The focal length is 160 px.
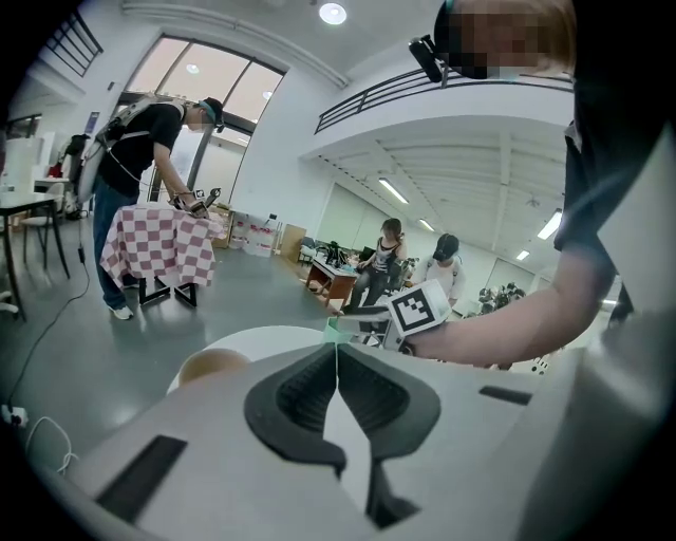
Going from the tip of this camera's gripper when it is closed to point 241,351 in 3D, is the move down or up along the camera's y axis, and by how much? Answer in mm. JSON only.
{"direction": "down", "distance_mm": 133}

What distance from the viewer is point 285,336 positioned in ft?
1.285

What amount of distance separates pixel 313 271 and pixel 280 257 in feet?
5.181

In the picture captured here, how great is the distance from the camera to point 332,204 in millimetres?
4399

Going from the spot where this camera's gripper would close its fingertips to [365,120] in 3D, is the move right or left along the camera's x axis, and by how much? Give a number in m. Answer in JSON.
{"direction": "right", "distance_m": 0.410}

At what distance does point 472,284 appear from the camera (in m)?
4.236

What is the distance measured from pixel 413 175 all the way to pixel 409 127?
1.660 meters

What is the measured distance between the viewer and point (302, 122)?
9.639 ft

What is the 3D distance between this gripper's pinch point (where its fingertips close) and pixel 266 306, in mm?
1687

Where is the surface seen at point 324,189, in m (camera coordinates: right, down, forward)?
(-0.324, -2.107, 4.027)

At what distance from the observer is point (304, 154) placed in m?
3.074

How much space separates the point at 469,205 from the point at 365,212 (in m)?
3.132

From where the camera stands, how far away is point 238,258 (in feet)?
8.110

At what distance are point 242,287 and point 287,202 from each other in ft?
8.607

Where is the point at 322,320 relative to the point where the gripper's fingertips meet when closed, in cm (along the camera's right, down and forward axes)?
(-17.0, 55.0, 165.1)

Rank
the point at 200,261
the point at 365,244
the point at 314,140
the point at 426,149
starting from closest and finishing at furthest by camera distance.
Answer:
the point at 200,261 → the point at 426,149 → the point at 314,140 → the point at 365,244

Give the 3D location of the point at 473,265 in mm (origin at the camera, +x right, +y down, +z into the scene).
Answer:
(4487, -70, 4291)

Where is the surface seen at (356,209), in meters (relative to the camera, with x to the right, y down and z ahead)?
(0.634, -1.884, 4.959)

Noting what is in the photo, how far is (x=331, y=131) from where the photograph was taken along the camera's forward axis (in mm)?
2434

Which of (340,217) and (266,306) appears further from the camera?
(340,217)

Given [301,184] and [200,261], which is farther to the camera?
[301,184]

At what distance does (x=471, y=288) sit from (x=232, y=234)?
6690 mm

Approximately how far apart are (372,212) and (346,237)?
1.294 meters

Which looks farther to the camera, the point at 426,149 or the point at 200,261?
the point at 426,149

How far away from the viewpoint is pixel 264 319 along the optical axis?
1.381 meters

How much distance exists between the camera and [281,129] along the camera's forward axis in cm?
280.3

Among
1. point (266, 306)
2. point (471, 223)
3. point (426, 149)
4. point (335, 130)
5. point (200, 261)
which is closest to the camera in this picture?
point (200, 261)
